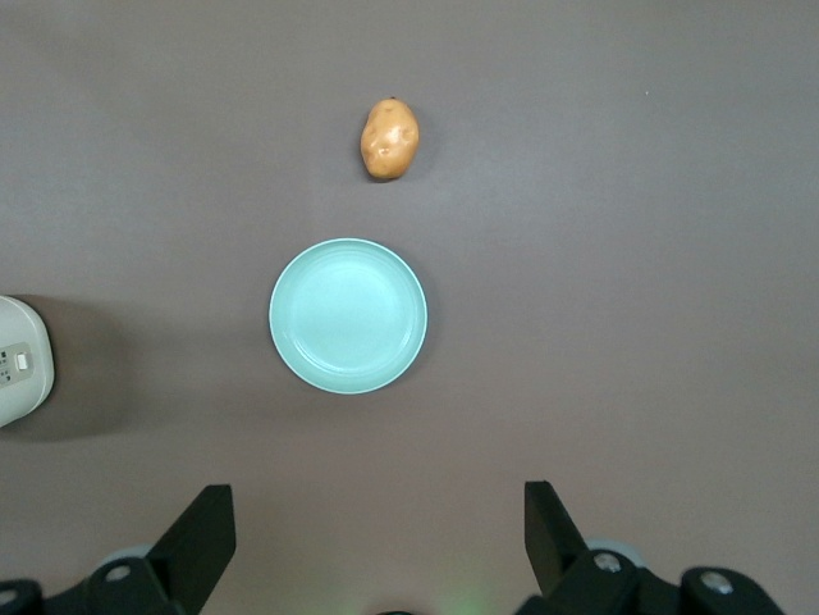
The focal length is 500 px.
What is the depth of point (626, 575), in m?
0.090
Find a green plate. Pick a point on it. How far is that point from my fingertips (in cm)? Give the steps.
Where the fingertips would meet: pixel (384, 478), depth: about 15.5 cm
Green plate: pixel (348, 315), depth: about 63.7 cm
Forward = object depth - fingertip depth = 63.7 - 15.5 = 48.2 cm
Right of the fingertips: about -7.6 cm
Down from the fingertips: about -4.4 cm
Straight-line distance = sqrt(forward^2 + right^2 + down^2) = sqrt(48.2^2 + (-7.6)^2 + (-4.4)^2) = 49.0 cm
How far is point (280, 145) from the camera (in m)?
0.614
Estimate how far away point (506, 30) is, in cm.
60.7
